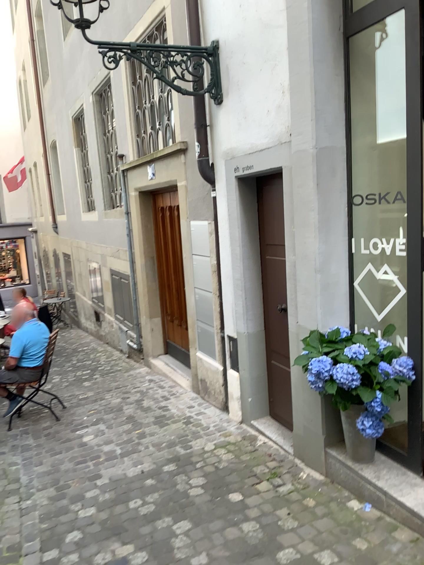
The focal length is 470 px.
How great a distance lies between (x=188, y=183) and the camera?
171 inches

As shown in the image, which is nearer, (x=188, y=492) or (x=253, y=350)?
(x=188, y=492)

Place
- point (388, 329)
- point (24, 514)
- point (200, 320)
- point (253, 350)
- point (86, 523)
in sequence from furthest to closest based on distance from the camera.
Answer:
point (200, 320), point (253, 350), point (24, 514), point (86, 523), point (388, 329)

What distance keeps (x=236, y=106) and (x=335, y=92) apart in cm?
90

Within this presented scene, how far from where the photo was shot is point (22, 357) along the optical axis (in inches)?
179

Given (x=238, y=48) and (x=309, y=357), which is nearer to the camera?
(x=309, y=357)

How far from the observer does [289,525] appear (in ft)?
7.95

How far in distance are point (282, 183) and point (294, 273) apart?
0.57 meters

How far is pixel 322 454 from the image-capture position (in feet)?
9.33

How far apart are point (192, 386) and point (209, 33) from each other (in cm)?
321

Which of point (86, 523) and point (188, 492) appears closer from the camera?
point (86, 523)

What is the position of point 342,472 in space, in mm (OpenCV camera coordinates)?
(744, 1102, 2699)

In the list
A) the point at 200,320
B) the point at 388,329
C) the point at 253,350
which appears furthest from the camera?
the point at 200,320

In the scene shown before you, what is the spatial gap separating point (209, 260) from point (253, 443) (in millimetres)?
1511

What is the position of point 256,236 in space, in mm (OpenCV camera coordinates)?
(325, -335, 3521)

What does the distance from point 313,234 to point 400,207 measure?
684 millimetres

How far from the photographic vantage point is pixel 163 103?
4.65 m

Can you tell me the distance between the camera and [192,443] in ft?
11.9

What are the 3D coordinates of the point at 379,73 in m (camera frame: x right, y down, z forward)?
(1.00, -1.24, 2.81)

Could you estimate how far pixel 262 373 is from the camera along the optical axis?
370 centimetres

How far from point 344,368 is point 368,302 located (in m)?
0.71

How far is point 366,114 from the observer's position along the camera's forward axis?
279cm

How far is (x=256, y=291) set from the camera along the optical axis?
3590 millimetres
